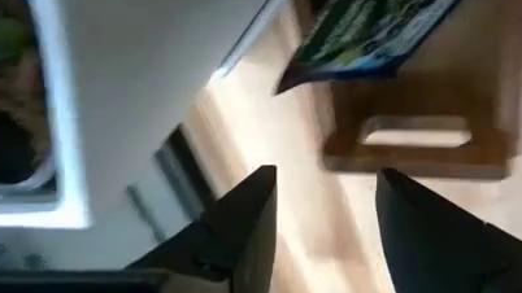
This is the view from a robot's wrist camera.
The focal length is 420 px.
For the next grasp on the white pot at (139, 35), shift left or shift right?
left
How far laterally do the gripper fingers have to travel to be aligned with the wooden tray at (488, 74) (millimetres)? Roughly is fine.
70 right
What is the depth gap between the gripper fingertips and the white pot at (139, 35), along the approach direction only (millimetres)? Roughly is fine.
8
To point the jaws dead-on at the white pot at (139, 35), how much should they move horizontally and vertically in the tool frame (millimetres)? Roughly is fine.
49 left, 39 up
